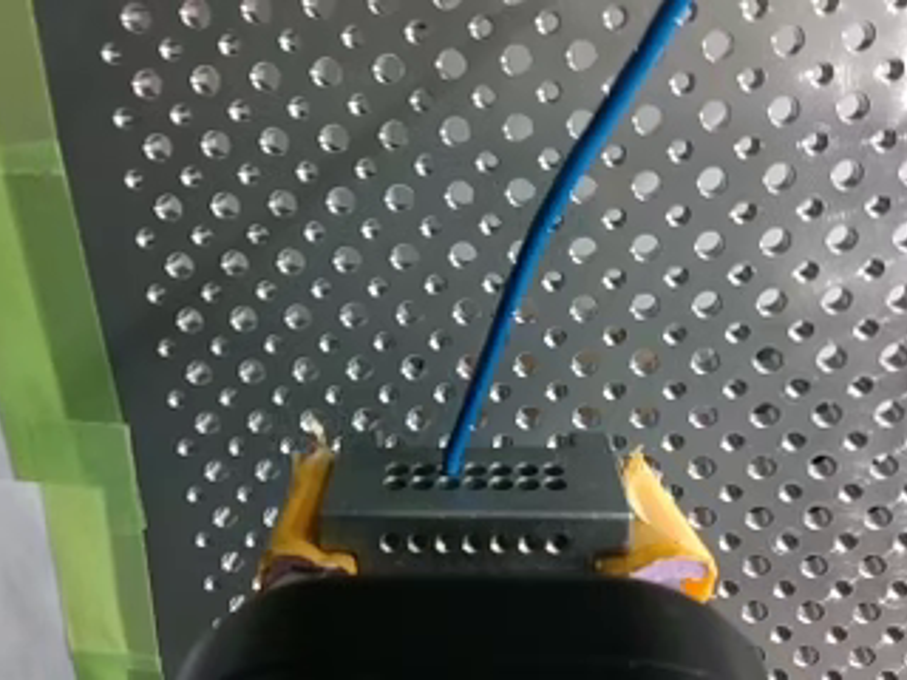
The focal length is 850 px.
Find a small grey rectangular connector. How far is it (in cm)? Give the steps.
Location: (531, 517)
Opposite edges: (324, 504), (627, 504)
Apparent size = 627 − 324 = 303 px
True size ≈ 4.1 cm
Distance = focal length × true size ÷ apparent size = 850 × 4.1 ÷ 303 = 11.5 cm
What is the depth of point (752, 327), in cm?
28.3
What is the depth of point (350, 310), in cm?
30.0
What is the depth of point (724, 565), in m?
0.315
